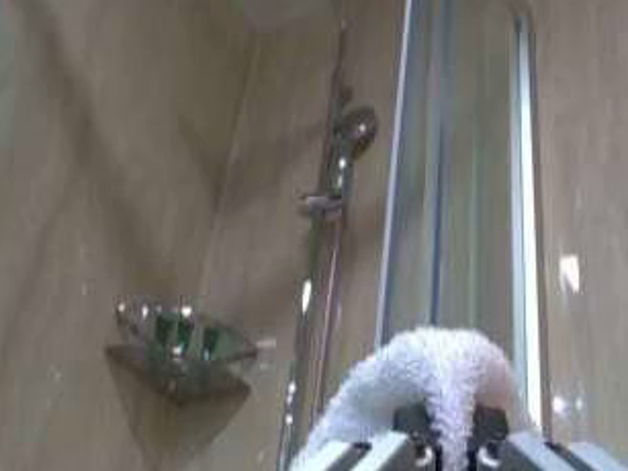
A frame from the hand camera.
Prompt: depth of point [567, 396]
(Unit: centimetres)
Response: around 108.1 cm

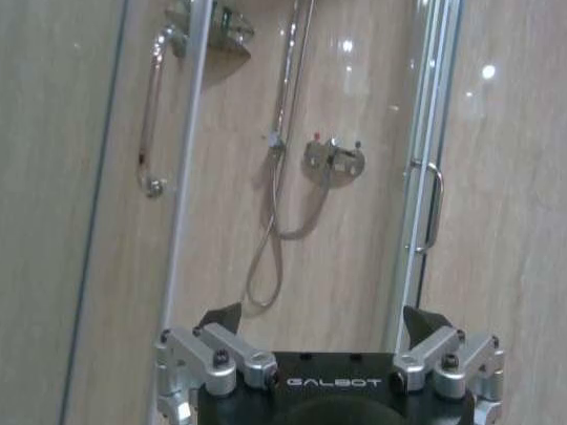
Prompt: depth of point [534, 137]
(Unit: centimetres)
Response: around 107.9 cm

